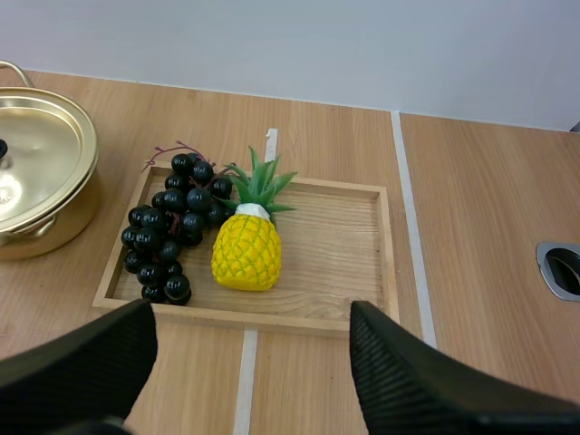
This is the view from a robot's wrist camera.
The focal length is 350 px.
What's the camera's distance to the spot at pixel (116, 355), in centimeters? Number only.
9.1
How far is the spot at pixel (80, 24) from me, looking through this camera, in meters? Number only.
0.399
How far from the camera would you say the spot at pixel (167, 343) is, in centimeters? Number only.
30.0
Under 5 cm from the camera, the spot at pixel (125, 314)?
no
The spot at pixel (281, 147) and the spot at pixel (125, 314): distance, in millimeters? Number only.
353
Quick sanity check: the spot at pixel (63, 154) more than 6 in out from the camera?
yes
